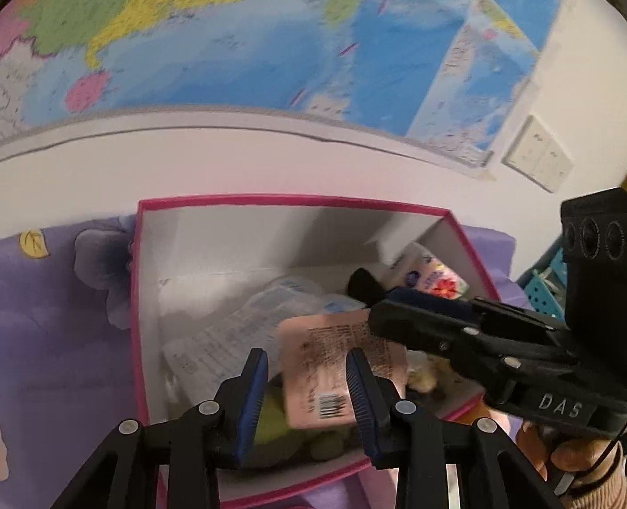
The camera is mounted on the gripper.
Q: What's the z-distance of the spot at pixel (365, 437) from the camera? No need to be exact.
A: 7 centimetres
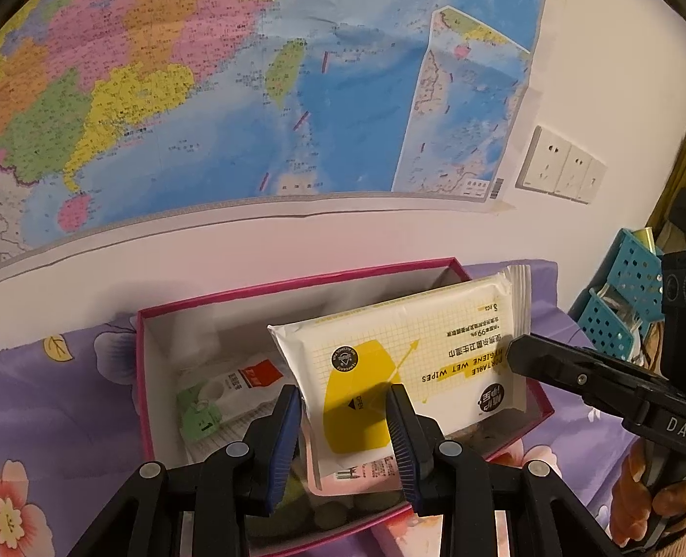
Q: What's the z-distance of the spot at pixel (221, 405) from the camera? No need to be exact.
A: 20 centimetres
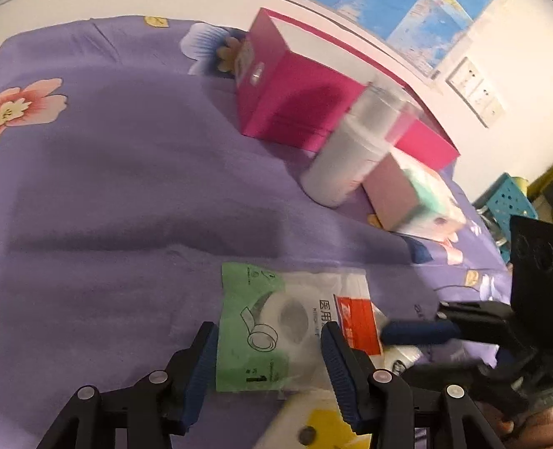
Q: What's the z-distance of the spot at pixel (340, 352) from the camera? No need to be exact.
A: 8 centimetres
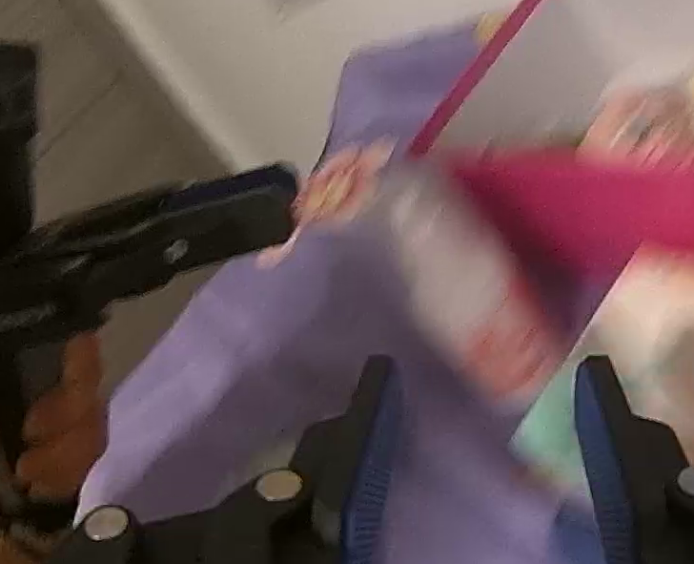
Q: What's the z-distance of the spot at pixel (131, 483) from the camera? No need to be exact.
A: 46 centimetres
